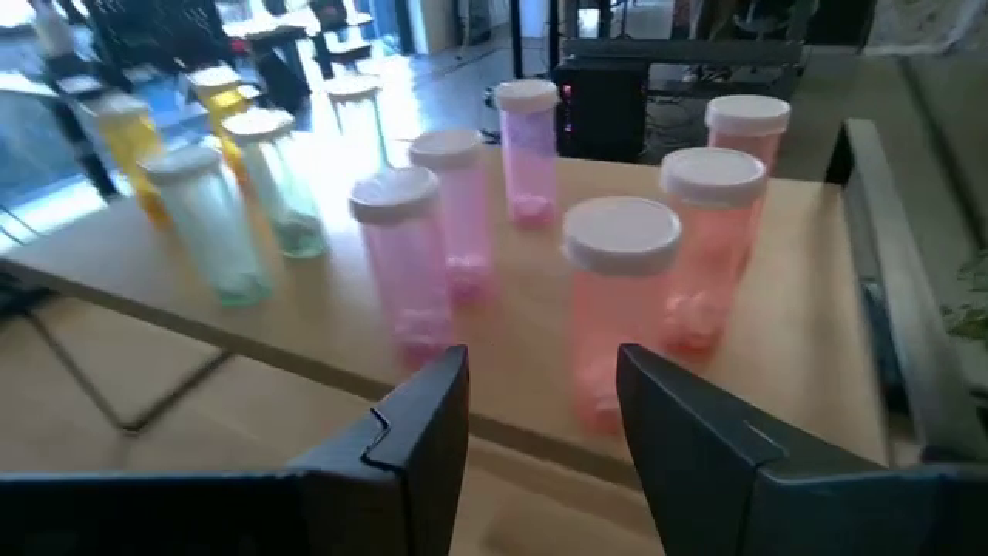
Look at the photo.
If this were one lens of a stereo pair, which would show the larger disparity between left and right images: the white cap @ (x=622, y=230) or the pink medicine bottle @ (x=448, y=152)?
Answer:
The white cap
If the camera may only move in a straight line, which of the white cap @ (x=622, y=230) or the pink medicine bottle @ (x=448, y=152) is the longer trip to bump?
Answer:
The pink medicine bottle
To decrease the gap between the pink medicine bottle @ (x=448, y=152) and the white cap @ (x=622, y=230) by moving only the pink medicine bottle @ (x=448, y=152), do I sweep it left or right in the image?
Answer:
Right
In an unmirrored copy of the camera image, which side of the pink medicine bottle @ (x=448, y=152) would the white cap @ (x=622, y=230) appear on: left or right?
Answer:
Right
